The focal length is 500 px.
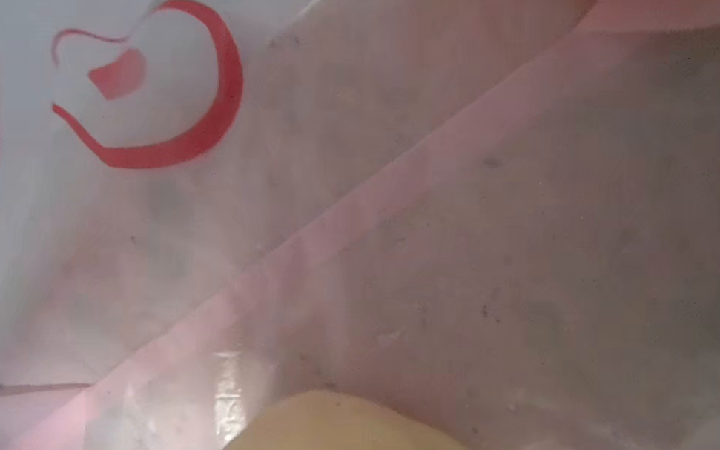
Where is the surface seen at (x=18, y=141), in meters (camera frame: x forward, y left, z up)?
(0.148, 0.105, 0.023)

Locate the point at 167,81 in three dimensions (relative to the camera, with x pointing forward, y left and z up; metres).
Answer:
(0.130, 0.050, 0.034)

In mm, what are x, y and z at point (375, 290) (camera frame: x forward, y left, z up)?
(120, -3, -15)

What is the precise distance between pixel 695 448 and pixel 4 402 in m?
0.21

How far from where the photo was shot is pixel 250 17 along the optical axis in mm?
120

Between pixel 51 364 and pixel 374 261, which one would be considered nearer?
pixel 374 261

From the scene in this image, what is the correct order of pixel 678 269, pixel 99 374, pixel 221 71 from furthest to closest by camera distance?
pixel 99 374
pixel 221 71
pixel 678 269

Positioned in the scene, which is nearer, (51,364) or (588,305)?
(588,305)

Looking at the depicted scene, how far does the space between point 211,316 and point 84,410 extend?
6.4 cm

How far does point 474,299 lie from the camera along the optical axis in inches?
4.44

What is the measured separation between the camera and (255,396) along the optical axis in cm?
13.4

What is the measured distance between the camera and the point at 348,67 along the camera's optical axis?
11.5cm

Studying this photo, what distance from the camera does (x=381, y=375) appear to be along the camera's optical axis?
4.80 inches

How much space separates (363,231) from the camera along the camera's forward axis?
11.9 cm

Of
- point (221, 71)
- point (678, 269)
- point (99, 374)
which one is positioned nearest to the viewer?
point (678, 269)

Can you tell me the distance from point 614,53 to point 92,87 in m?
0.13

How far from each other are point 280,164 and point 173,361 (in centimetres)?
6.5

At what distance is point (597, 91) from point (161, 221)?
0.11 metres

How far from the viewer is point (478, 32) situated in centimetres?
10.6

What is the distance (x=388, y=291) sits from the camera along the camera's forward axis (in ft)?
0.39

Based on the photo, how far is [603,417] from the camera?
0.11m

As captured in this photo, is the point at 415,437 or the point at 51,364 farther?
the point at 51,364
